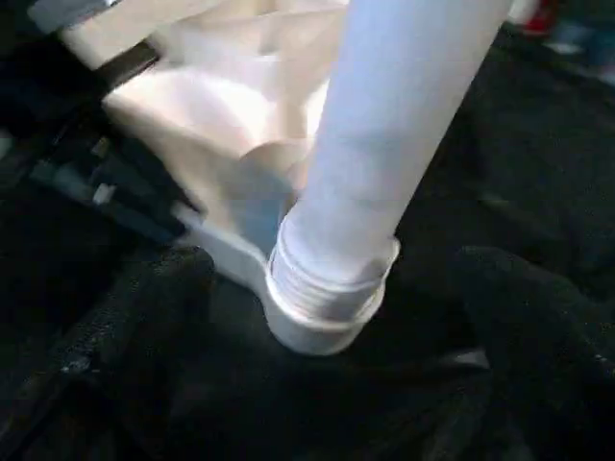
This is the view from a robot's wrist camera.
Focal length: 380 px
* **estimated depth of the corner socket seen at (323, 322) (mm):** 170
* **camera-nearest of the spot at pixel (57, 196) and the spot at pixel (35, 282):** spot at pixel (35, 282)
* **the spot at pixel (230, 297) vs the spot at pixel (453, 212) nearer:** spot at pixel (230, 297)
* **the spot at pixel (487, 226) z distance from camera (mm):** 262
